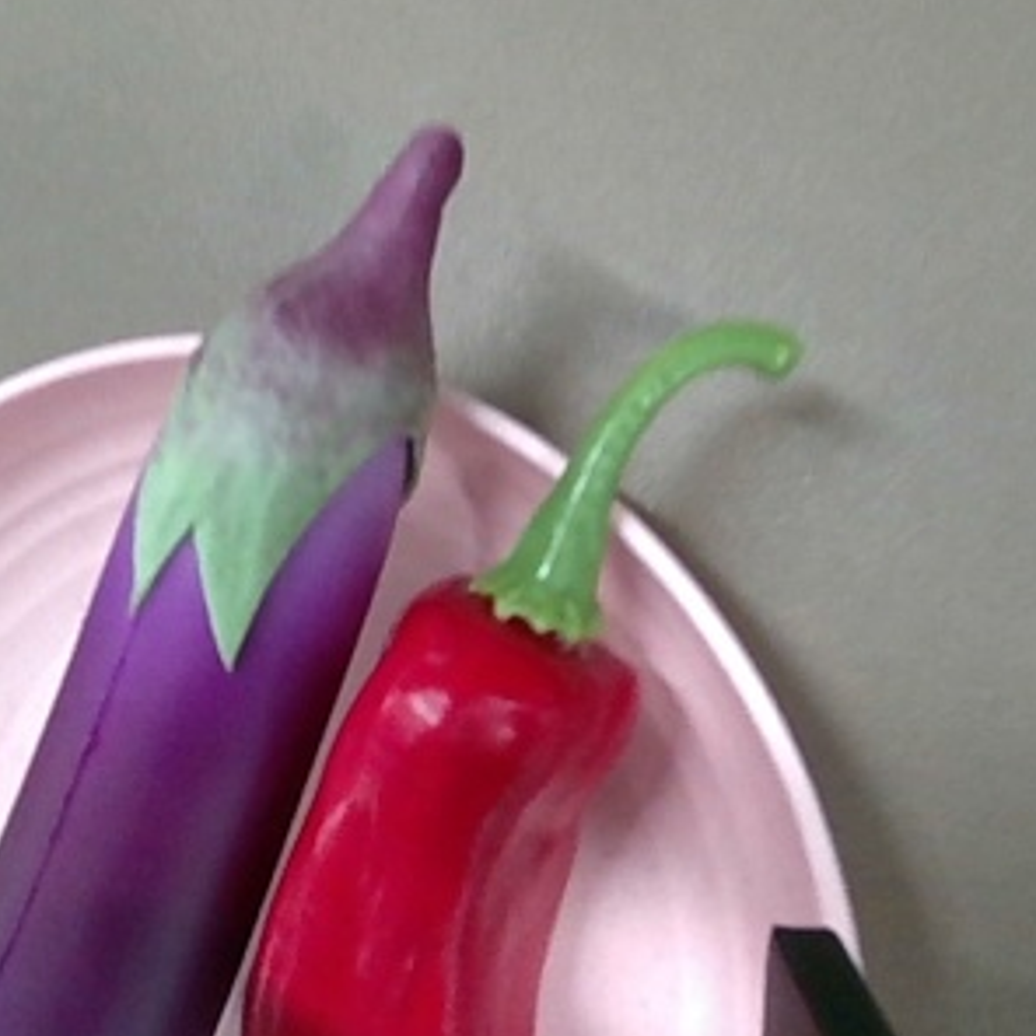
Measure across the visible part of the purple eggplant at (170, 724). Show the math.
True size ≈ 3.4 cm
Opposite edges: (62, 685), (302, 773)
Size in pixels = √((302 - 62)² + (773 - 685)²) = 256 px
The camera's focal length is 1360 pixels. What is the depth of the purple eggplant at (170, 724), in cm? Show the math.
Depth = focal length × true size / size in pixels = 1360 × 3.4 / 256 = 18.1 cm
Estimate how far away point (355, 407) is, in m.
0.169
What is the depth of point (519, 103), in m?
0.222
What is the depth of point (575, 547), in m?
0.178
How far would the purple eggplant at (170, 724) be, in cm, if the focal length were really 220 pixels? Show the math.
Depth = focal length × true size / size in pixels = 220 × 3.4 / 256 = 2.9 cm
